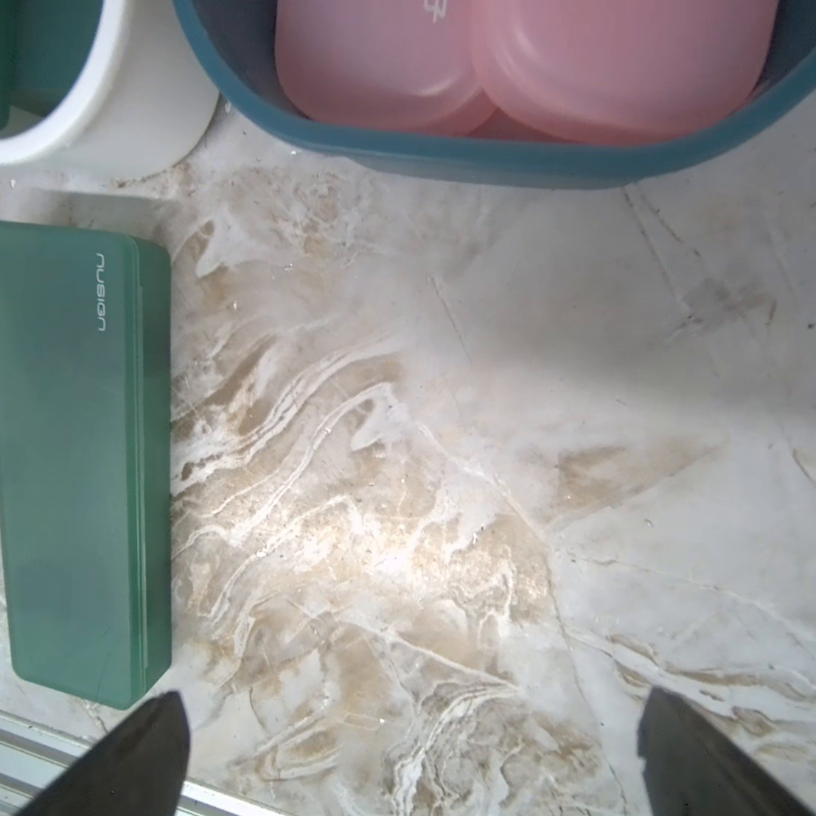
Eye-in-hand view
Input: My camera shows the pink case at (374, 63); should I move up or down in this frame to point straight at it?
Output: up
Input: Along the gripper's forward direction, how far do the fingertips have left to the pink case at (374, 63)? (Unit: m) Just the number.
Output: 0.107
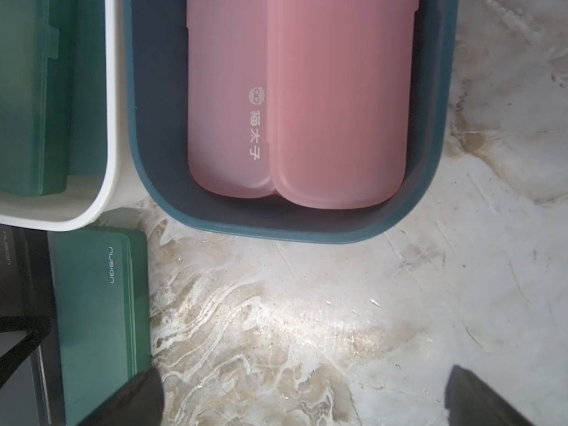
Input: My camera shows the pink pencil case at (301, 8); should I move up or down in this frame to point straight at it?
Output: up
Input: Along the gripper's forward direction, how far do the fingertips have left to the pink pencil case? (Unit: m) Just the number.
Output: 0.117
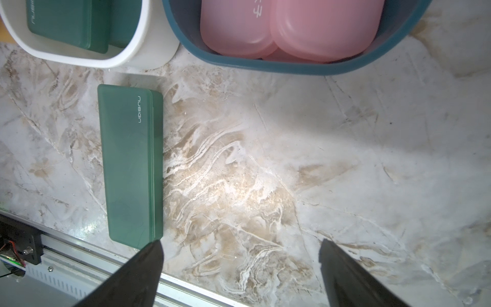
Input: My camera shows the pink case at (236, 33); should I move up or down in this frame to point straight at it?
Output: up
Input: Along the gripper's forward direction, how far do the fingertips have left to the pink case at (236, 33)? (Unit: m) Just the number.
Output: 0.100
